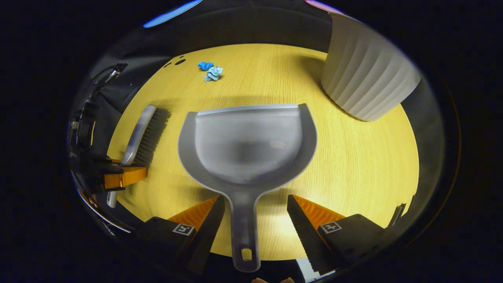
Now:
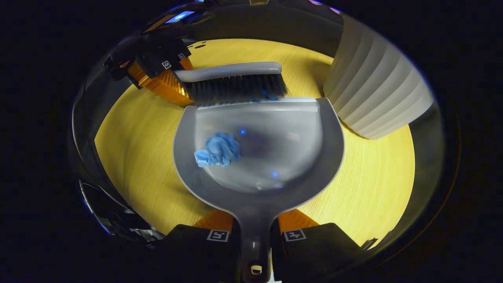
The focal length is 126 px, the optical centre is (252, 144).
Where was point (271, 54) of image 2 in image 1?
[264, 60]
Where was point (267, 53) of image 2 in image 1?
[261, 59]
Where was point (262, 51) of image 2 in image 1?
[254, 57]
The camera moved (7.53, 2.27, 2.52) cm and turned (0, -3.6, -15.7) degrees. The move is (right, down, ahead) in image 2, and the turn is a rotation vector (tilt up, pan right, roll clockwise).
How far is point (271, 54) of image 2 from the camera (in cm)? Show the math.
Match in image 1: (264, 60)
Lens distortion: too large to triangulate
Depth by eye ≈ 25.6 cm
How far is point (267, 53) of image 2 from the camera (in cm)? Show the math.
Match in image 1: (261, 59)
Lens distortion: too large to triangulate
Depth by eye ≈ 25.9 cm
